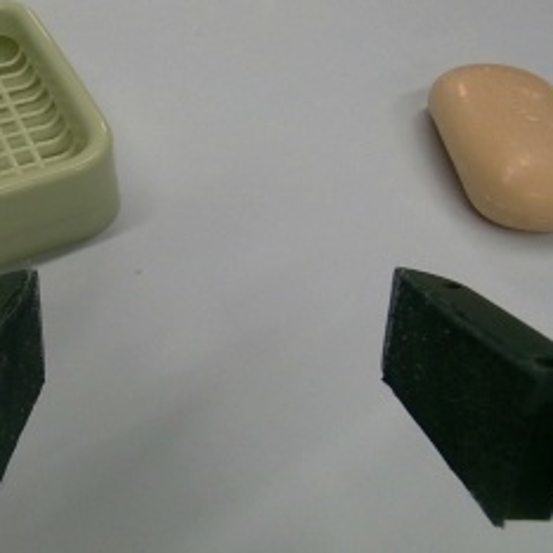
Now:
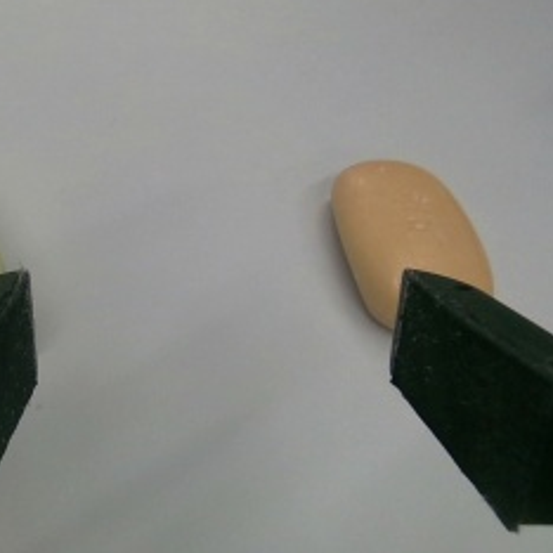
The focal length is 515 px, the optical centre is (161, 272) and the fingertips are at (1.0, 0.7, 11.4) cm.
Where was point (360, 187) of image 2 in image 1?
[460, 94]
